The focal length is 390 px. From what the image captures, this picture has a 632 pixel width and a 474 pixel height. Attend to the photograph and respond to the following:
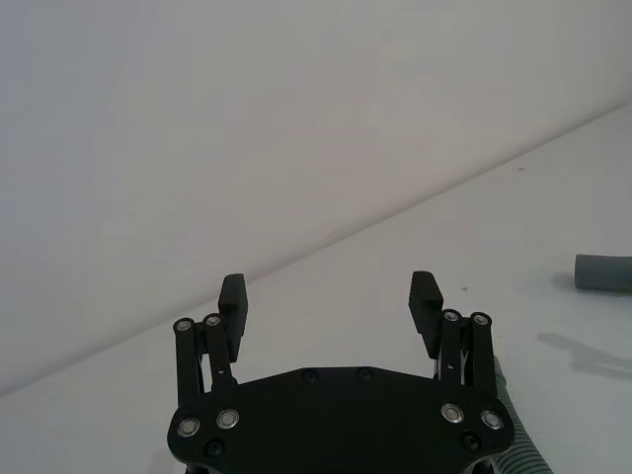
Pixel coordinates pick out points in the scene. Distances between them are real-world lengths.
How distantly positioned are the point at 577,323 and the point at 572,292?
0.131 feet

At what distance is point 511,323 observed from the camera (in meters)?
0.320

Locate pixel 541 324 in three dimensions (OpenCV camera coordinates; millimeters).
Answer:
(184, 70, 314)

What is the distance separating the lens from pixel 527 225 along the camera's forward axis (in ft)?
1.433

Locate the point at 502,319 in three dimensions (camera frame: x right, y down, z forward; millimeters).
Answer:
(157, 68, 324)

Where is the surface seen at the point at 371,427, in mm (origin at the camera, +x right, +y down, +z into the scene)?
(14, 46, 94)

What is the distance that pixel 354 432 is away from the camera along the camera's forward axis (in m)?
0.093

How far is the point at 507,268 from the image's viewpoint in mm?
379

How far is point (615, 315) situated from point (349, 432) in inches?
12.55

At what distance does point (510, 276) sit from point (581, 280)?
0.057 m

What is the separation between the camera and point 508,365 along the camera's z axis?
0.285m

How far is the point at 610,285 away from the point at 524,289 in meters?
0.066

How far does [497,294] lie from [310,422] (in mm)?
304

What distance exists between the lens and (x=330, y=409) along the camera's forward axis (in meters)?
0.098

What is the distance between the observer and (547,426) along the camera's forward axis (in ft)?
0.795

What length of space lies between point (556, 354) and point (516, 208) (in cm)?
23.2

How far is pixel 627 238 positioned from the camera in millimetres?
393

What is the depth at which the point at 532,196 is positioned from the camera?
493 millimetres
